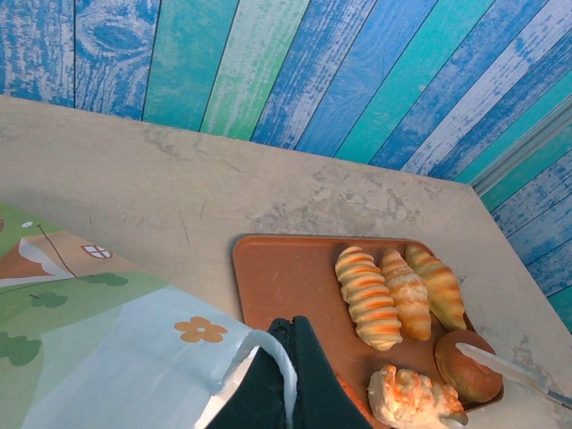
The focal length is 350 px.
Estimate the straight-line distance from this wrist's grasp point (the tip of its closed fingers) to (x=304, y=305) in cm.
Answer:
37.2

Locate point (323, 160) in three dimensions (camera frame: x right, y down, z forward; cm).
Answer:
(7.2, -10.7, 68.8)

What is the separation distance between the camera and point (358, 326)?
453 mm

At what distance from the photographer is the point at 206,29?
0.482 meters

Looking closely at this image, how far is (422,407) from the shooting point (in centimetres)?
38.9

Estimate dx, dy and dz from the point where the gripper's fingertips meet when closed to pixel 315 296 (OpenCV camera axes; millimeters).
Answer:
(38, 77, 378)

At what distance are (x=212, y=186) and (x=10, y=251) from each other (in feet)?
0.882

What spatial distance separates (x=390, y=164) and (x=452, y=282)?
1.120 feet

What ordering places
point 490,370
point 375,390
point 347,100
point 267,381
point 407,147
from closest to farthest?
point 267,381 < point 375,390 < point 490,370 < point 347,100 < point 407,147

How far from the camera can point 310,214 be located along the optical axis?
574mm

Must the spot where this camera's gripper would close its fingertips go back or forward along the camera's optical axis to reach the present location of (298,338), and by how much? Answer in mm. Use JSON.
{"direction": "back", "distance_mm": 17}

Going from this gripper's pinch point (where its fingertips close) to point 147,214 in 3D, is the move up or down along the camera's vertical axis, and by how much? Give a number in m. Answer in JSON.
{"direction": "up", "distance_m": 0.033}

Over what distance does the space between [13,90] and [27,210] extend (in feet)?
0.715

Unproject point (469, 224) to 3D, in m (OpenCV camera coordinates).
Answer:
(0.406, 0.022, 0.774)

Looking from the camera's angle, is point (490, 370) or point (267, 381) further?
point (490, 370)

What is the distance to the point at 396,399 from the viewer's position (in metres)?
0.383

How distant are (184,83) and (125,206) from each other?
0.221 meters

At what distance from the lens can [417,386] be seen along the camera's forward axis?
39.8 cm

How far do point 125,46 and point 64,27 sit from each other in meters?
0.071

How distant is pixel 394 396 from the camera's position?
1.257 feet

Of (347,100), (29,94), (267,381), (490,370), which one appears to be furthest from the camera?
(347,100)

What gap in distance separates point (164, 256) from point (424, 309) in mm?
359

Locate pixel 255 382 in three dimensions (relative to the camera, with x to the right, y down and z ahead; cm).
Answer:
(-0.6, 3.0, 6.2)

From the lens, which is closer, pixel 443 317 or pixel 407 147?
pixel 443 317

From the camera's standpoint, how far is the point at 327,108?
25.12 inches

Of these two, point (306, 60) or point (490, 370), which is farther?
point (306, 60)

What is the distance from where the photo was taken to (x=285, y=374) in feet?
0.212
